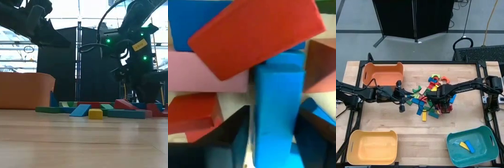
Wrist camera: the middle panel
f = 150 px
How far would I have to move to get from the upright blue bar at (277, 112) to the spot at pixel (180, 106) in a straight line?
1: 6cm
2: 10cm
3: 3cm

1

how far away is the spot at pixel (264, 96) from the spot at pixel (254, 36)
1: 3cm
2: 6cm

1

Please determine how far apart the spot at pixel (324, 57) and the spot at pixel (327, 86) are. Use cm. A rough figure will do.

3cm.

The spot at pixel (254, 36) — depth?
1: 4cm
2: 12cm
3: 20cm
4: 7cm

4

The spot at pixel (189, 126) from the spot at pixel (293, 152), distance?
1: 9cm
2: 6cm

1

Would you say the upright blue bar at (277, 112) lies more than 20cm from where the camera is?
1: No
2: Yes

1

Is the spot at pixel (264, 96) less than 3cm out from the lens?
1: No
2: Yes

1

